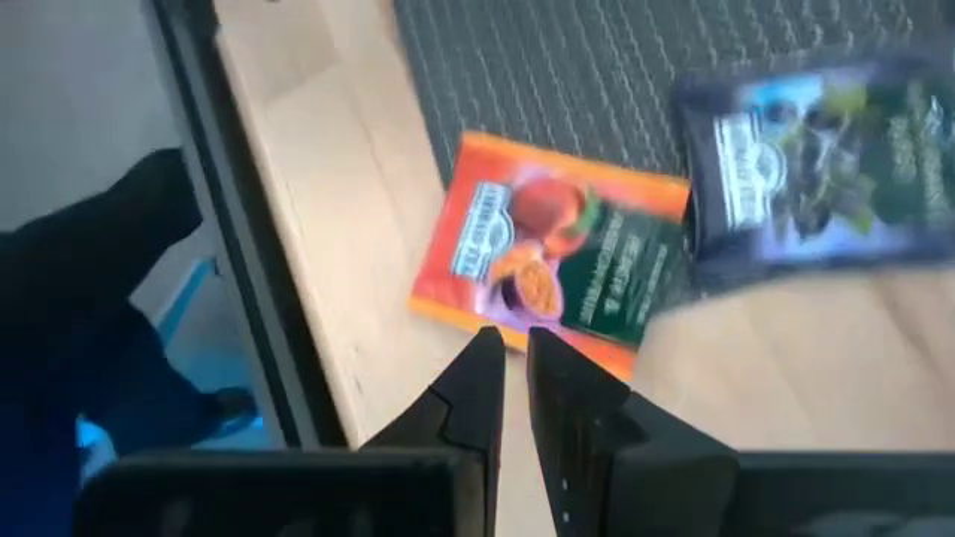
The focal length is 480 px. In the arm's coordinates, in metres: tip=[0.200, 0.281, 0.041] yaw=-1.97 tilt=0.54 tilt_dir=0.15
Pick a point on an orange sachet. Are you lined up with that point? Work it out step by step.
Orange sachet: at (552, 254)
Where the gripper would land: (554, 339)
Gap right in the image ≈ 0.000 m
Gap up in the image ≈ 0.028 m
Image right, in the arm's axes = (cos(yaw), sin(yaw)) = (cos(-1.97), sin(-1.97)) = (-0.389, -0.921)
Image up, in the arm's axes = (-sin(yaw), cos(yaw)) = (0.921, -0.389)
Move = gap right × image right + gap up × image up = 0.000 × (-0.389, -0.921) + 0.028 × (0.921, -0.389) = (0.026, -0.011) m
Goal = tip + move = (0.200, 0.281) + (0.026, -0.011) = (0.226, 0.270) m
Length of the move = √(0.026² + (-0.011)²) = 0.028 m
Lined up (within 0.02 m)? 0.028 ≥ 0.02, so no
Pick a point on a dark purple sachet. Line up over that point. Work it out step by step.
Dark purple sachet: at (813, 157)
Where the gripper would land: (554, 339)
Gap right in the image ≈ 0.076 m
Gap up in the image ≈ 0.054 m
Image right, in the arm's axes = (cos(yaw), sin(yaw)) = (cos(-1.97), sin(-1.97)) = (-0.389, -0.921)
Image up, in the arm's axes = (-sin(yaw), cos(yaw)) = (0.921, -0.389)
Move = gap right × image right + gap up × image up = 0.076 × (-0.389, -0.921) + 0.054 × (0.921, -0.389) = (0.020, -0.091) m
Goal = tip + move = (0.200, 0.281) + (0.020, -0.091) = (0.220, 0.190) m
Length of the move = √(0.020² + (-0.091)²) = 0.093 m
Lined up already (within 0.02 m)? 0.093 ≥ 0.02, so no
